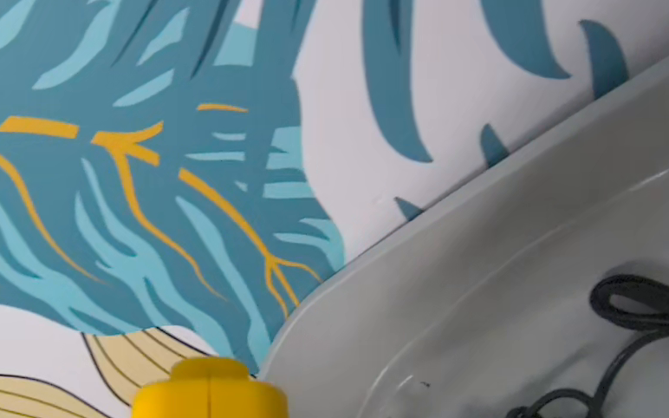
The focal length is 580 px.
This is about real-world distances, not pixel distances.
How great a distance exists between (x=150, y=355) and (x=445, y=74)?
9.60 inches

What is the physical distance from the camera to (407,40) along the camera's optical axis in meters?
0.307

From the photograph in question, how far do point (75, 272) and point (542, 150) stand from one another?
25.8 cm

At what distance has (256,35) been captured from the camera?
29.0cm

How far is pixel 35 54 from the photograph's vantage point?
271 millimetres

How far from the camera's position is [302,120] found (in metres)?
0.318

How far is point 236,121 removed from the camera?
0.310 meters

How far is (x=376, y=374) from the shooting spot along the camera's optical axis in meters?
0.383

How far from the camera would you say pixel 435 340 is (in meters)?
0.370

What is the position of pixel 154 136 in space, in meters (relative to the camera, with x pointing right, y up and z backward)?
(-0.096, 0.036, -0.305)

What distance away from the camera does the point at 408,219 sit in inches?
14.29

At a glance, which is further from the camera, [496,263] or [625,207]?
[496,263]

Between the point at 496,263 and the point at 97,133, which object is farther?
the point at 496,263

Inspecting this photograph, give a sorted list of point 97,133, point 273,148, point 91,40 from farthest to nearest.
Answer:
point 273,148
point 97,133
point 91,40

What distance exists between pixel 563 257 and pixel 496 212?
4.2cm

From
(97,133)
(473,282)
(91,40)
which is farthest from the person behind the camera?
(473,282)

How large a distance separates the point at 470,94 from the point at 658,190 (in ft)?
0.301

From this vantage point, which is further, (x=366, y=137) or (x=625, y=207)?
(x=366, y=137)

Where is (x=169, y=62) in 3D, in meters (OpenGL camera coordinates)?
(-0.082, 0.066, -0.287)

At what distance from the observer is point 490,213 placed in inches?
12.31

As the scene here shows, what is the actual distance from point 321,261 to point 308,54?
0.391ft

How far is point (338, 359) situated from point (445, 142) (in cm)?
13.7

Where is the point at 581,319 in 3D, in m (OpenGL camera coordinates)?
(0.122, -0.055, -0.330)
